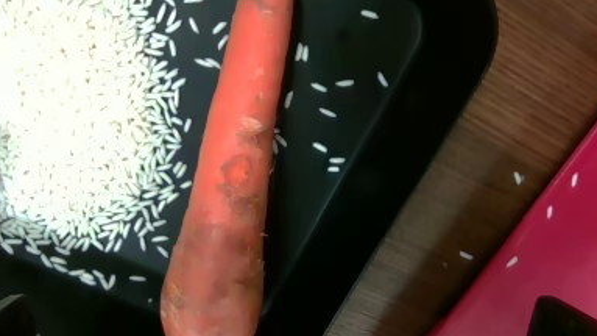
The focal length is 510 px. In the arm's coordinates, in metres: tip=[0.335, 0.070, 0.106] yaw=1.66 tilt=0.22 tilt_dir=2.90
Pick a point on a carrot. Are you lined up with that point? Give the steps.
Carrot: at (230, 174)
Going straight down, the gripper lands at: (265, 174)
Gap right in the image: about -0.012 m
Gap up in the image: about 0.001 m
Image right, in the arm's axes = (cos(yaw), sin(yaw)) = (cos(1.66), sin(1.66)) = (-0.089, 0.996)
Image up, in the arm's axes = (-sin(yaw), cos(yaw)) = (-0.996, -0.089)
Move = gap right * image right + gap up * image up = -0.012 * (-0.089, 0.996) + 0.001 * (-0.996, -0.089) = (0.000, -0.012) m
Target = tip + move = (0.335, 0.070) + (0.000, -0.012) = (0.335, 0.058) m
Distance to move = sqrt(0.000^2 + (-0.012)^2) = 0.012 m
Lined up (within 0.02 m)? 0.012 < 0.02, so yes
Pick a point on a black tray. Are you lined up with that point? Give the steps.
Black tray: at (412, 33)
Going straight down, the gripper lands at: (265, 174)
Gap right in the image: about 0.058 m
Gap up in the image: about 0.051 m
Image right, in the arm's axes = (cos(yaw), sin(yaw)) = (cos(1.66), sin(1.66)) = (-0.089, 0.996)
Image up, in the arm's axes = (-sin(yaw), cos(yaw)) = (-0.996, -0.089)
Move = gap right * image right + gap up * image up = 0.058 * (-0.089, 0.996) + 0.051 * (-0.996, -0.089) = (-0.056, 0.053) m
Target = tip + move = (0.335, 0.070) + (-0.056, 0.053) = (0.279, 0.123) m
Distance to move = sqrt((-0.056)^2 + 0.053^2) = 0.077 m
Lined up (within 0.02 m)? 0.077 >= 0.02, so no
